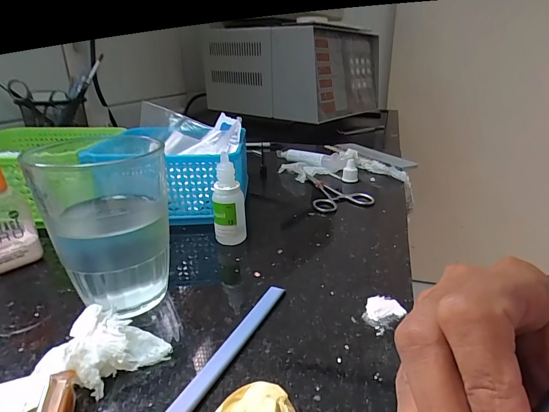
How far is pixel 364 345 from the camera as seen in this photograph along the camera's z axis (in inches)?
7.26

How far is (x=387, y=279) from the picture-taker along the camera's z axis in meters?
0.237

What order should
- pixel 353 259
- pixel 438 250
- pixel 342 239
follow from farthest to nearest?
pixel 438 250 > pixel 342 239 > pixel 353 259

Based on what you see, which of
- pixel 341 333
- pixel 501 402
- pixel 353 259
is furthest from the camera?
pixel 353 259

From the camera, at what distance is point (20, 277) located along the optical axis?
26.5 cm

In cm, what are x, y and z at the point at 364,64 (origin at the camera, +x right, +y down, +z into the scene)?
(22.9, -35.9, 87.4)

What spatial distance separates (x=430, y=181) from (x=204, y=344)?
134.7 cm

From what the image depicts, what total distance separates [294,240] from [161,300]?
11.2 centimetres

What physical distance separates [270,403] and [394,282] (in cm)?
14.2

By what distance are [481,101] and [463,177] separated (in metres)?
0.316

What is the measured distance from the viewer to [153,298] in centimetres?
22.1

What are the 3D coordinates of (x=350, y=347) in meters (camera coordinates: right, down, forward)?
(0.040, 0.075, 0.184)

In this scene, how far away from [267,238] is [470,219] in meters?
1.426

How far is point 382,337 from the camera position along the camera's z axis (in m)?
0.189

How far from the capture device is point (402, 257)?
10.32 inches

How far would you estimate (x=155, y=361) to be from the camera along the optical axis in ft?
0.593

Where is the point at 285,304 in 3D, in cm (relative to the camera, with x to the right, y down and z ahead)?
(0.7, 6.1, 21.7)

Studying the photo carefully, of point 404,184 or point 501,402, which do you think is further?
point 404,184

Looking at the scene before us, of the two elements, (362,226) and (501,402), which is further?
(362,226)

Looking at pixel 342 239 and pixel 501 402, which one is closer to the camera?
pixel 501 402

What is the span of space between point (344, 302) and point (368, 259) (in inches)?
2.23

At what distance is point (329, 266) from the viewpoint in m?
0.256

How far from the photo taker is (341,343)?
7.32 inches
